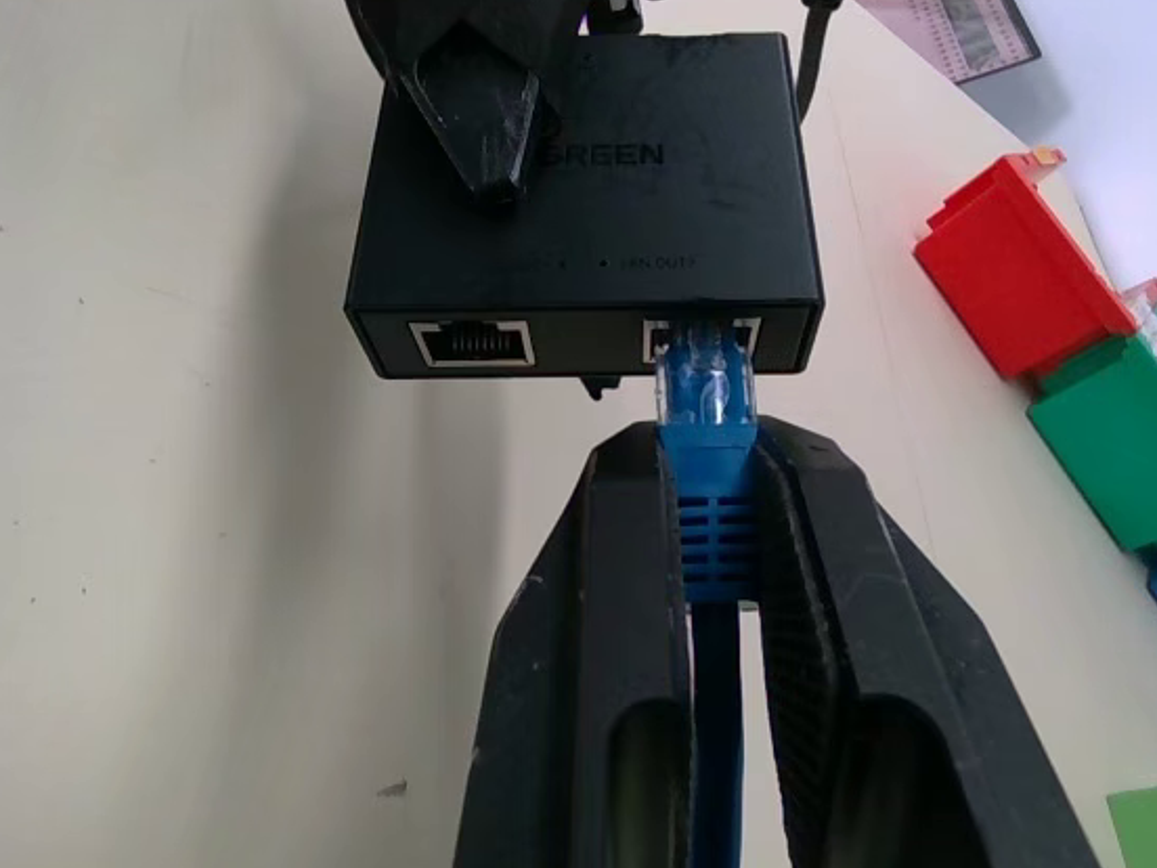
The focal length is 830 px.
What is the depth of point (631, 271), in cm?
10.7
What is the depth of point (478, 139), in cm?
11.4
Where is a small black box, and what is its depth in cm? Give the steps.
Pixel: (665, 212)
Opposite edges: (364, 209), (808, 202)
Size in the image = √((808 − 364)² + (209 − 202)²) = 444 px
Physical size ≈ 6.0 cm
Distance from the camera = focal length × physical size / size in the image = 830 × 6.0 / 444 = 11.2 cm
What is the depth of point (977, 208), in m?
0.49
